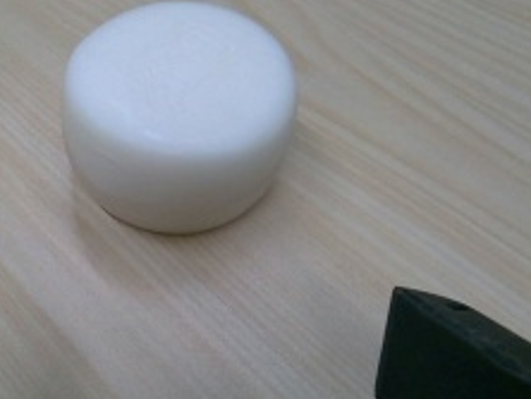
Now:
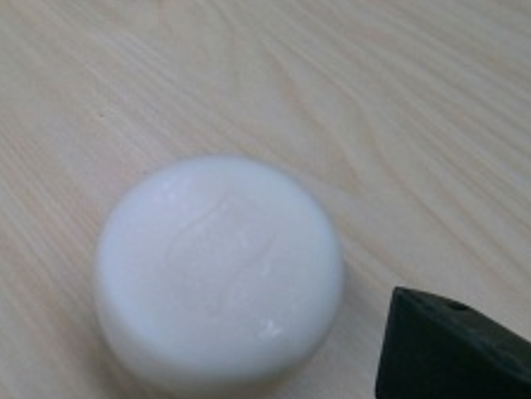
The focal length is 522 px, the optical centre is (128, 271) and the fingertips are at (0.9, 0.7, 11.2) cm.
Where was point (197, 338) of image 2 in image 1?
[164, 129]
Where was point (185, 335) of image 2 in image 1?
[153, 127]
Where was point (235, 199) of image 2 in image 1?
[195, 25]
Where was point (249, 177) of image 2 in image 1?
[206, 13]
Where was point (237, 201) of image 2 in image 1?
[197, 26]
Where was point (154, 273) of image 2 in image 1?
[121, 82]
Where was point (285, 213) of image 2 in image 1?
[240, 38]
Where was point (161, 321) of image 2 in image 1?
[129, 113]
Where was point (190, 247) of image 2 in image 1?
[154, 61]
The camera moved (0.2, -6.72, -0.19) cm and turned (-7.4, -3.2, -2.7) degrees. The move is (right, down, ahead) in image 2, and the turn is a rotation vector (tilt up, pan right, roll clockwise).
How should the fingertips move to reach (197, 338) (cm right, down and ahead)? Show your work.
In image 1: (164, 129)
Lens distortion: small
Corrected for the turn = (164, 129) rotated by (7.4, 3.2, 2.7) degrees = (204, 55)
Parallax in y = 55 - 338 = -283 px
Pixels from centre = 55 - 271 = -216 px
Depth = (focal length * move down - pixels from centre * move ahead) / parallax = (522 * (-6.72) - (-216) * (-0.19)) / (-283) = (-3507.84 - 41.04) / (-283) = -3548.88 / (-283) = 12.5 cm
Right of the camera = (x - centre x) * depth / focal length = (197 - 128) * 12.5 / 522 = 1.7 cm
Down from the camera = (y - centre y) * depth / focal length = (338 - 271) * 12.5 / 522 = 1.6 cm
Offset = (right, down, depth) - fingertips = (1.7, 1.6, 12.5) - (0.9, 0.7, 11.2) = (0.8, 0.9, 1.3) cm
Between the fingers? maybe
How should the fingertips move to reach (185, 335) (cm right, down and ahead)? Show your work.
In image 1: (153, 127)
Lens distortion: small
Corrected for the turn = (153, 127) rotated by (7.4, 3.2, 2.7) degrees = (193, 53)
Parallax in y = 53 - 335 = -282 px
Pixels from centre = 53 - 271 = -218 px
Depth = (focal length * move down - pixels from centre * move ahead) / parallax = (522 * (-6.72) - (-218) * (-0.19)) / (-282) = (-3507.84 - 41.42) / (-282) = -3549.26 / (-282) = 12.6 cm
Right of the camera = (x - centre x) * depth / focal length = (185 - 128) * 12.6 / 522 = 1.4 cm
Down from the camera = (y - centre y) * depth / focal length = (335 - 271) * 12.6 / 522 = 1.5 cm
Offset = (right, down, depth) - fingertips = (1.4, 1.5, 12.6) - (0.9, 0.7, 11.2) = (0.5, 0.8, 1.4) cm
Between the fingers? maybe
